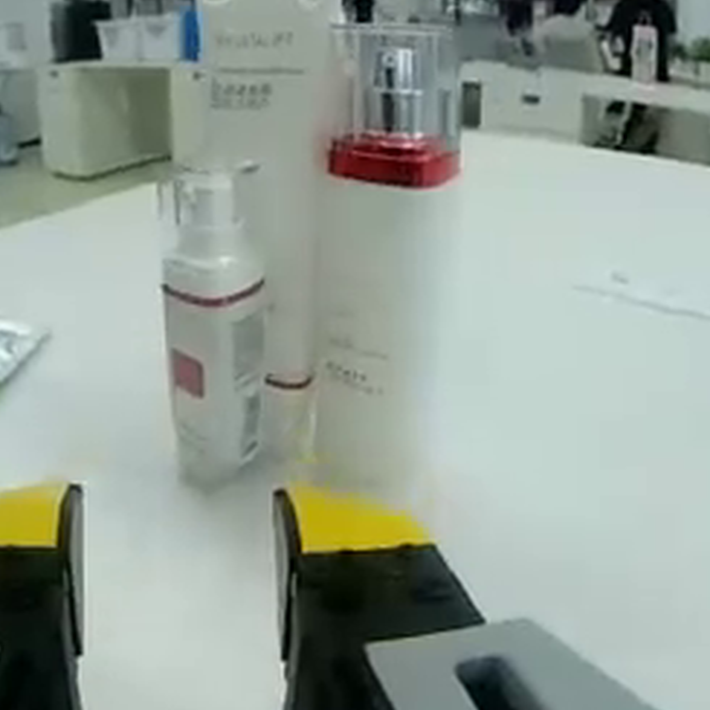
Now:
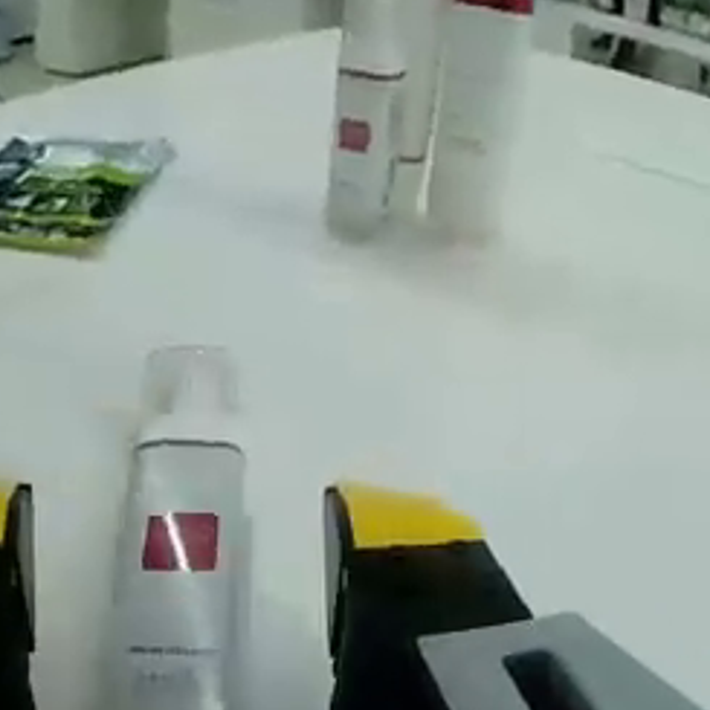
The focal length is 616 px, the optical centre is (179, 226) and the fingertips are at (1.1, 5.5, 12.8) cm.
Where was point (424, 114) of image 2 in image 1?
[302, 324]
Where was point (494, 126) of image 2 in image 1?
[394, 337]
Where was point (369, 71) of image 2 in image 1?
[195, 293]
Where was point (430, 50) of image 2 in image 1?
[305, 238]
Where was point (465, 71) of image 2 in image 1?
[346, 268]
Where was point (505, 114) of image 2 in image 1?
[411, 315]
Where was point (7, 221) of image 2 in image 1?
out of view
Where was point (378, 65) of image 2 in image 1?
[208, 285]
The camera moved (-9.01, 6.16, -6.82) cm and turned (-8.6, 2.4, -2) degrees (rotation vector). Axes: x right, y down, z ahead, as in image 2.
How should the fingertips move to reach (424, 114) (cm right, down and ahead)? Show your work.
Match in image 1: (302, 324)
Lens distortion: too large to triangulate
Depth ≈ 28.9 cm
Right of the camera ≈ 12.3 cm
Down from the camera ≈ -5.7 cm
From the fingertips = (right, down, depth) − fingertips = (12.3, -5.7, 28.9) − (1.1, 5.5, 12.8) = (11.2, -11.2, 16.1) cm
Is that point where the fingertips would close? no
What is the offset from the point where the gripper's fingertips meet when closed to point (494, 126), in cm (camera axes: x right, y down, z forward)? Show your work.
Match in image 1: (394, 337)
Lens distortion: too large to triangulate
Depth ≈ 26.4 cm
Right of the camera ≈ 15.0 cm
Down from the camera ≈ -4.8 cm
From the fingertips = (right, down, depth) − fingertips = (15.0, -4.8, 26.4) − (1.1, 5.5, 12.8) = (13.9, -10.3, 13.6) cm
Is that point where the fingertips would close? no
